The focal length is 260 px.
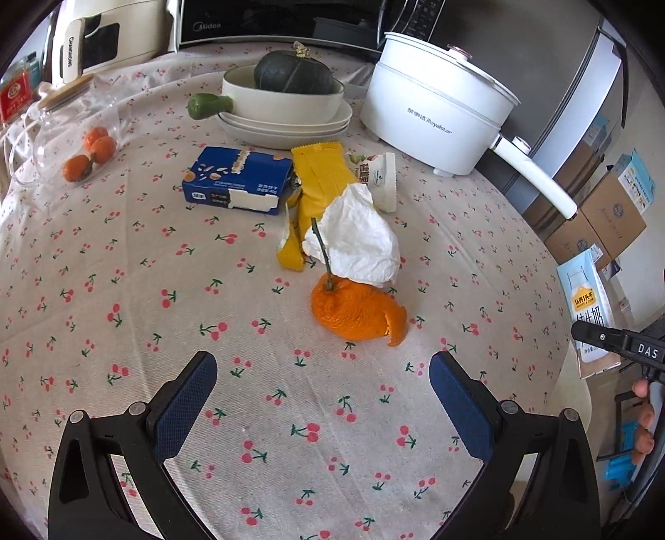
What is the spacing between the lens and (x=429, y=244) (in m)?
0.23

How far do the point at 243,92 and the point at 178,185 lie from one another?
11.6 centimetres

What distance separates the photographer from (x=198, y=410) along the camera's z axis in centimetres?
8.4

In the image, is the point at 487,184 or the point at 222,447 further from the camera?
the point at 487,184

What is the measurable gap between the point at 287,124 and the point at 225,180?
0.09 metres

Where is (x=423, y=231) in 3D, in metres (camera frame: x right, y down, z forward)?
(0.099, -0.049, 0.240)

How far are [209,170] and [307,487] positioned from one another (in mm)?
248

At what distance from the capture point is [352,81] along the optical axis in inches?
15.51

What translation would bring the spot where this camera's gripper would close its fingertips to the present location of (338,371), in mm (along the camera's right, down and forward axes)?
(9, 23, 24)

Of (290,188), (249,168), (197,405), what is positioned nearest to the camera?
(197,405)

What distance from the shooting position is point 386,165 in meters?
0.25

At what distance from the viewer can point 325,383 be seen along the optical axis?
0.488 feet

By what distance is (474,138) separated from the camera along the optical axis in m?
0.27

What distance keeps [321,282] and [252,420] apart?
0.10 m

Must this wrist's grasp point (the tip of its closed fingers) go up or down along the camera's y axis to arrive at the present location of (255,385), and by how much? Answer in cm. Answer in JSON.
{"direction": "down", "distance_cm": 2.8}

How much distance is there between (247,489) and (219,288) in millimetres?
131

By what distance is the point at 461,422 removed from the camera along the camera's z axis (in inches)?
2.86

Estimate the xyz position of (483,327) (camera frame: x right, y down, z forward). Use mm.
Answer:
(139, 41, 190)

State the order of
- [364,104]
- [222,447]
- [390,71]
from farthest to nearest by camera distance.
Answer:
[364,104]
[390,71]
[222,447]

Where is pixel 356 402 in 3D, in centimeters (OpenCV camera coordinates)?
(2.0, 7.6, 14.5)

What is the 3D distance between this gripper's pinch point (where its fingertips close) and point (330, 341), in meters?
0.03

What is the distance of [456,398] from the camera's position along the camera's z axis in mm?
79

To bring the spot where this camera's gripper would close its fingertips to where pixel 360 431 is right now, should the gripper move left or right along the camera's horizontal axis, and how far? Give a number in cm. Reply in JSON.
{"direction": "right", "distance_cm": 2.2}

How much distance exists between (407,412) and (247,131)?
28.6cm

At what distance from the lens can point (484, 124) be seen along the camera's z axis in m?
0.25

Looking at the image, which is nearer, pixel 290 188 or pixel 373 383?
pixel 373 383

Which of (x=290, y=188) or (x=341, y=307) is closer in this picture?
(x=341, y=307)
